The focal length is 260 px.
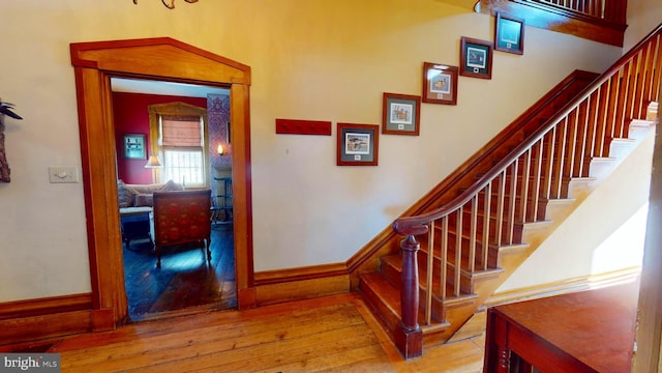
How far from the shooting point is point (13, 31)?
5.49ft

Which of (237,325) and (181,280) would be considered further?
(181,280)

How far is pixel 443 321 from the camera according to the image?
180cm

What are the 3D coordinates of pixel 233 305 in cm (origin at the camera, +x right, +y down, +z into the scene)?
(-85, 103, 228)

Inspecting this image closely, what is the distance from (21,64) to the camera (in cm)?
170

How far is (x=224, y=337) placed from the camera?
1868 millimetres

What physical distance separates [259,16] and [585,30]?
372 cm

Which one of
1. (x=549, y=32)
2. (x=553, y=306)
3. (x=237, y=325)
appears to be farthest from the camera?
(x=549, y=32)

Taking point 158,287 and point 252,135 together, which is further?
point 158,287

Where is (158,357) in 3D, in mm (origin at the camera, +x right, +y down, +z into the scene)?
(-1101, 1094, 1667)

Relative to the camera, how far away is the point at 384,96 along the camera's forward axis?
2.43 metres

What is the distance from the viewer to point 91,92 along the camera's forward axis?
1811mm

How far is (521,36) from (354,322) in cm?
335

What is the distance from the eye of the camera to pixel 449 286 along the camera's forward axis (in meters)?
1.98

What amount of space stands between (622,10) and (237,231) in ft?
16.9

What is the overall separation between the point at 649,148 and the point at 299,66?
3.17 meters

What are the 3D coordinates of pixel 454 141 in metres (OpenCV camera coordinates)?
(1.29, -0.47, 2.73)

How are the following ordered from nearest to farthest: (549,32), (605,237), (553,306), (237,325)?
(553,306), (237,325), (605,237), (549,32)

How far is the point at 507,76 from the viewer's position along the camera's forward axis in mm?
2836

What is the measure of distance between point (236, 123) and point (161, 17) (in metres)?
0.88

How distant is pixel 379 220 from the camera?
257 cm

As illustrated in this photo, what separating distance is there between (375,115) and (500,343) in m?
1.95
